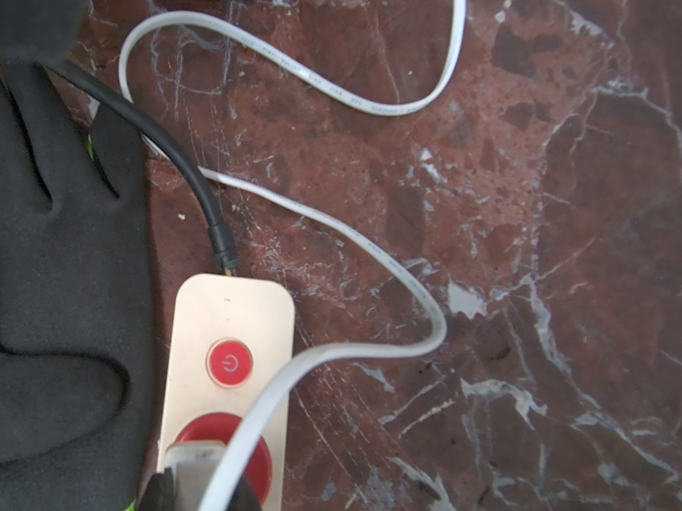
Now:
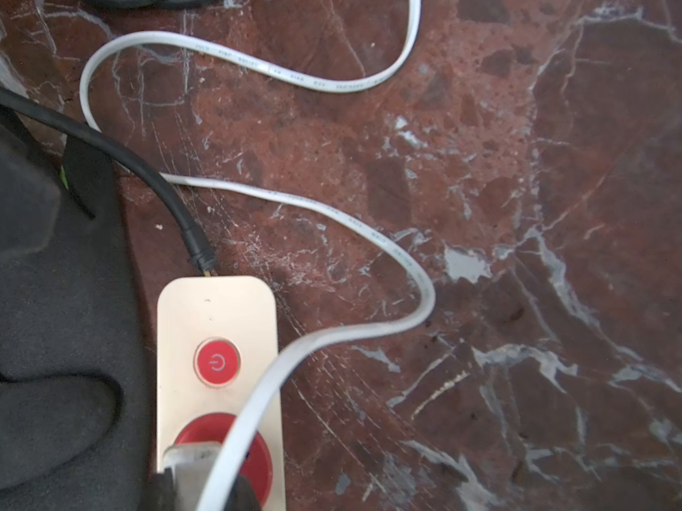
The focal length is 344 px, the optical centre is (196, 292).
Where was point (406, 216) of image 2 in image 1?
[418, 246]
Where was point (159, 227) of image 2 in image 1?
[181, 217]
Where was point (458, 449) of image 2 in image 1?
[436, 470]
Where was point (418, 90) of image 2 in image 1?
[445, 126]
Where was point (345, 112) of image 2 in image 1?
[376, 134]
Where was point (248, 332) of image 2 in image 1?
[264, 337]
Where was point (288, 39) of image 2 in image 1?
[330, 50]
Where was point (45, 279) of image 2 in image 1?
[61, 253]
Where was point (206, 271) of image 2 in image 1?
[228, 270]
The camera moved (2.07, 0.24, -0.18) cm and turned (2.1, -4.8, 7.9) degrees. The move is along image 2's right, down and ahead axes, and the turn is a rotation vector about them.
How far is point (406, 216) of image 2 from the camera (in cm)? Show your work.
Same point in image 1: (418, 246)
Lens distortion: small
With the camera's turn undone = (418, 246) rotated by (-2.1, 4.8, -7.9) degrees = (451, 223)
Parallax in x = 451 − 406 = 45 px
Pixels from centre = 451 − 196 = 255 px
Depth = (focal length × move right − pixels from centre × move ahead) / parallax = (344 × 2.07 − 255 × (-0.18)) / 45 = (712.08 − (-45.9)) / 45 = 757.98 / 45 = 16.8 cm
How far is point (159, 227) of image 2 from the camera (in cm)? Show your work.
Same point in image 1: (181, 217)
Lens distortion: small
With the camera's turn undone = (181, 217) rotated by (-2.1, 4.8, -7.9) degrees = (201, 231)
Parallax in x = 201 − 159 = 42 px
Pixels from centre = 201 − 196 = 5 px
Depth = (focal length × move right − pixels from centre × move ahead) / parallax = (344 × 2.07 − 5 × (-0.18)) / 42 = (712.08 − (-0.9)) / 42 = 712.98 / 42 = 17.0 cm
